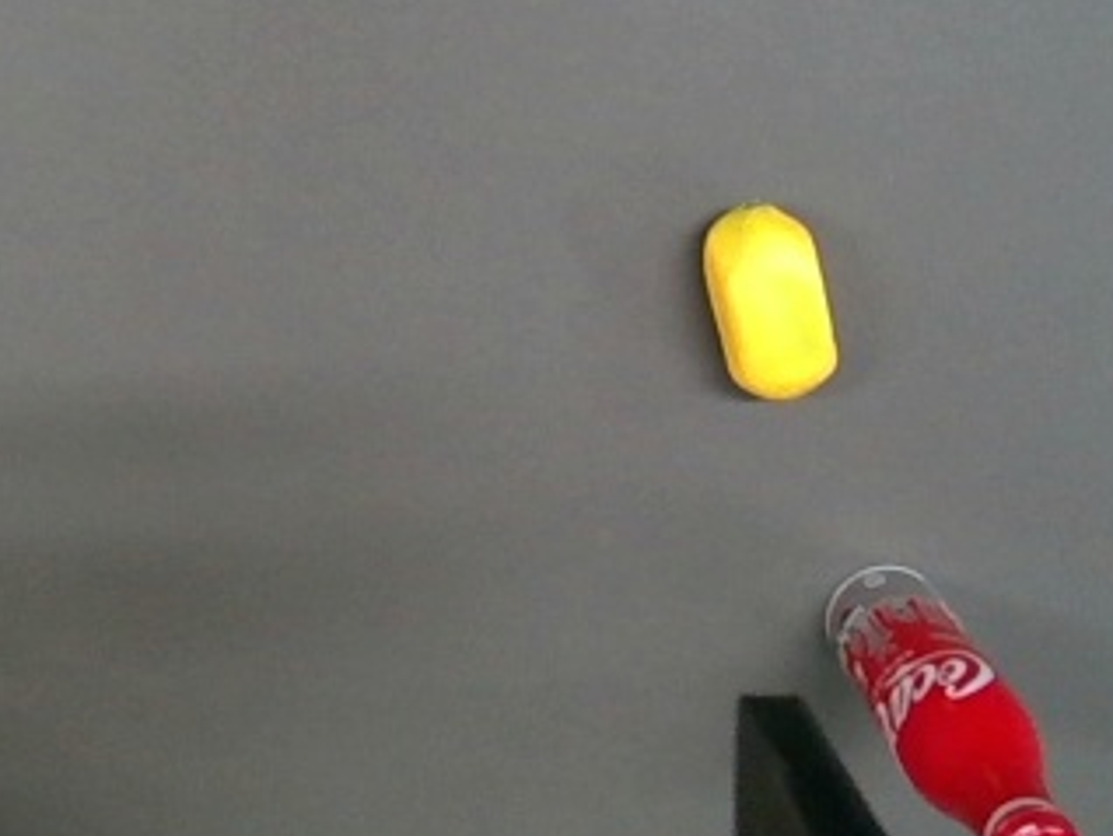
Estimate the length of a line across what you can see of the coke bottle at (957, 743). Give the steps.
Physical span: about 4.9 cm
Edges: (910, 779), (1016, 700)
Span in pixels = sqrt((1016 - 910)^2 + (779 - 700)^2) = 132 px
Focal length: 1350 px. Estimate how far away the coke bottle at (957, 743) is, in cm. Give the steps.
Depth = focal length * physical span / span in pixels = 1350 * 4.9 / 132 = 50.1 cm
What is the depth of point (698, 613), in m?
0.609
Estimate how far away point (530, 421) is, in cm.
59.5
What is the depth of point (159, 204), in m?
0.583
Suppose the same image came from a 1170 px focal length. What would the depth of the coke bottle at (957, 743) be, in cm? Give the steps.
Depth = focal length * physical span / span in pixels = 1170 * 4.9 / 132 = 43.4 cm
